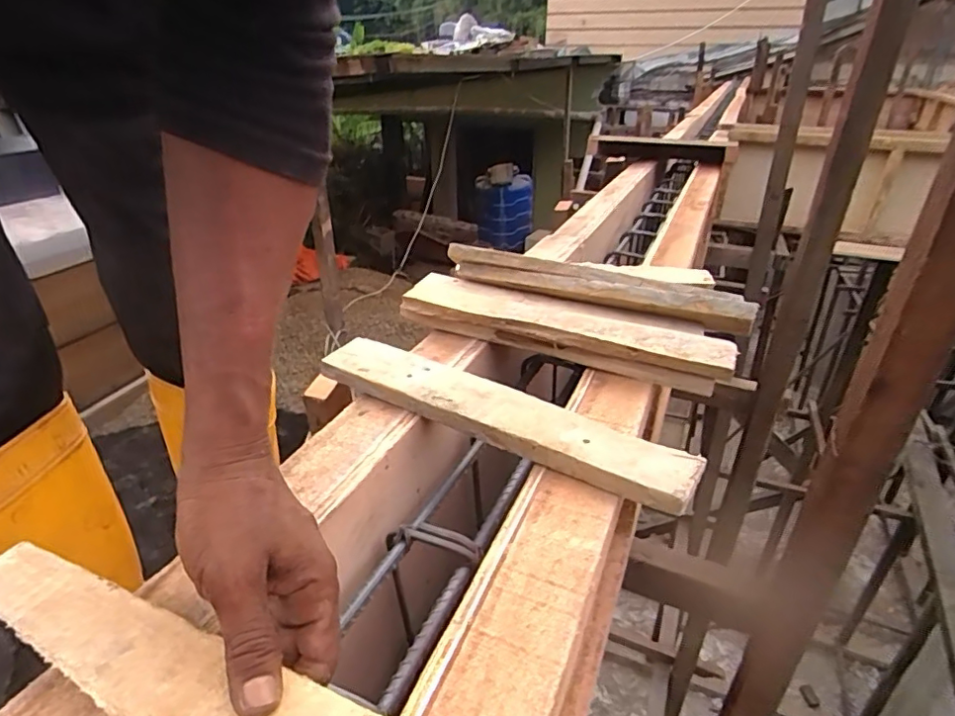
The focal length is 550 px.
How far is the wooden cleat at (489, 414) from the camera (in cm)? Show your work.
Edges: (330, 354), (695, 489)
Physical size ≈ 32.8 cm
Apparent size = sqrt((695 - 330)^2 + (489 - 354)^2) = 389 px
Depth = focal length * physical size / apparent size = 550 * 32.8 / 389 = 46.4 cm
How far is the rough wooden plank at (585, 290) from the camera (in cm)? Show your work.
Edges: (448, 253), (755, 316)
Physical size ≈ 35.9 cm
Apparent size = sqrt((755 - 448)^2 + (316 - 253)^2) = 313 px
Depth = focal length * physical size / apparent size = 550 * 35.9 / 313 = 63.1 cm
